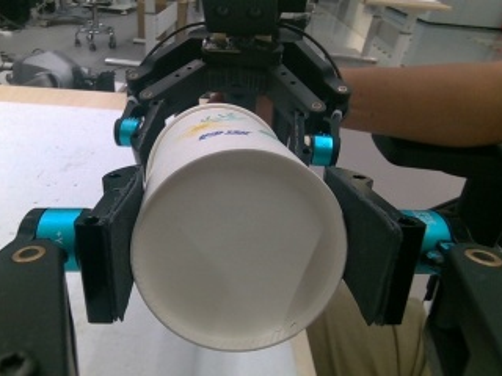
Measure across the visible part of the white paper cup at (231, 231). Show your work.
Physical size: about 5.2 cm
Endpoints: (152, 309), (302, 162)
Apparent size = sqrt((302 - 152)^2 + (309 - 162)^2) = 210 px
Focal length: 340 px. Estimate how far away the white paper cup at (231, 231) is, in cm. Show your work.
Depth = focal length * physical size / apparent size = 340 * 5.2 / 210 = 8.4 cm
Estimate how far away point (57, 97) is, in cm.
56.1
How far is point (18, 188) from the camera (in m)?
0.34
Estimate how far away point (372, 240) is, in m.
0.08
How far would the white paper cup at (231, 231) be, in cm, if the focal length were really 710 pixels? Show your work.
Depth = focal length * physical size / apparent size = 710 * 5.2 / 210 = 17.6 cm
